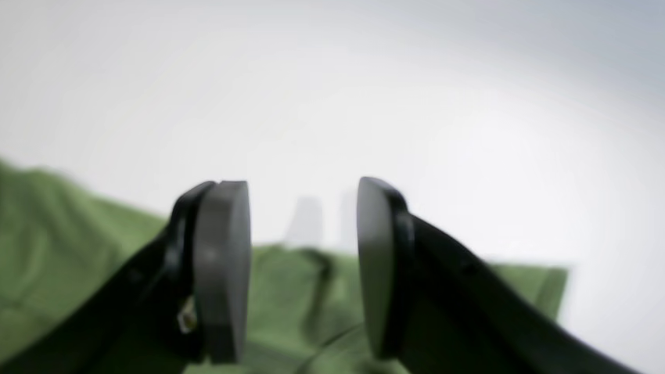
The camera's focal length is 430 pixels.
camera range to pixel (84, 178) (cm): 23.9
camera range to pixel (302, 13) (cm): 29.6
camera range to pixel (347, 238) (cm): 24.8
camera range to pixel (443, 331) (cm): 7.6
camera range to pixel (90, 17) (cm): 27.4
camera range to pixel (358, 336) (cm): 21.4
